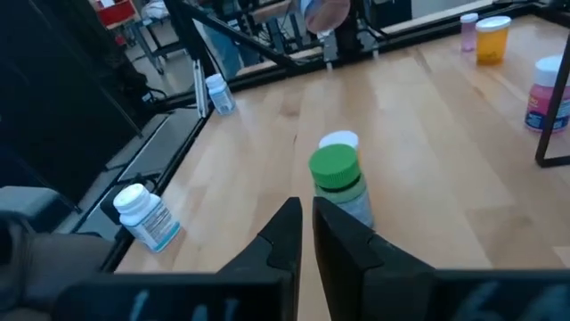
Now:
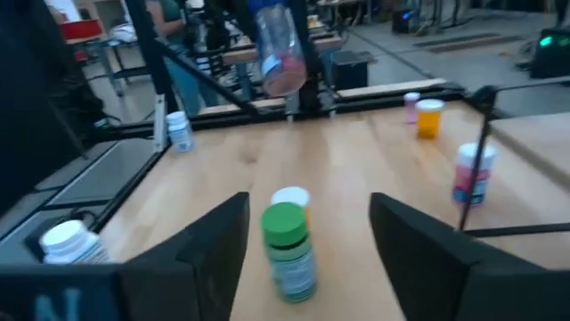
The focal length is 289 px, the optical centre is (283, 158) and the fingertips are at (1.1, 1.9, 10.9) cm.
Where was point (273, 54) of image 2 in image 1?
out of view
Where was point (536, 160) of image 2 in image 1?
out of view
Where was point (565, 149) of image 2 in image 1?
out of view
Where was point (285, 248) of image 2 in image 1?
[337, 190]
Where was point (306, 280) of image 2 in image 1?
[363, 222]
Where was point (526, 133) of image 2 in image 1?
out of view
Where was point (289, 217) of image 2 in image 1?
[339, 157]
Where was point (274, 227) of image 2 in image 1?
[324, 170]
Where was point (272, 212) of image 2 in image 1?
[321, 154]
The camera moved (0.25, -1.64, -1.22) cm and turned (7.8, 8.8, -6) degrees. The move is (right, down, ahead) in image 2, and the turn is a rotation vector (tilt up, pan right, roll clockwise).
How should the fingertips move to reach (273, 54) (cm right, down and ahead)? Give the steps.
Match in image 1: out of view, so can't triangulate
Depth by eye ≈ 25.2 cm
Right of the camera = (x - centre x) · depth / focal length = (273 - 283) · 25.2 / 289 = -0.9 cm
Down from the camera = (y - centre y) · depth / focal length = (54 - 158) · 25.2 / 289 = -9.1 cm
From the fingertips = (right, down, depth) - fingertips = (-0.9, -9.1, 25.2) - (1.1, 1.9, 10.9) = (-2.0, -11.0, 14.3) cm
Between the fingers? no
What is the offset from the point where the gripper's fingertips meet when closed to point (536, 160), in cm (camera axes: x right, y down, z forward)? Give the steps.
Match in image 1: out of view, so can't triangulate
Depth by eye ≈ 21.6 cm
Right of the camera ≈ 19.2 cm
Down from the camera ≈ 0.1 cm
From the fingertips = (right, down, depth) - fingertips = (19.2, 0.1, 21.6) - (1.1, 1.9, 10.9) = (18.1, -1.8, 10.7) cm
Between the fingers? no
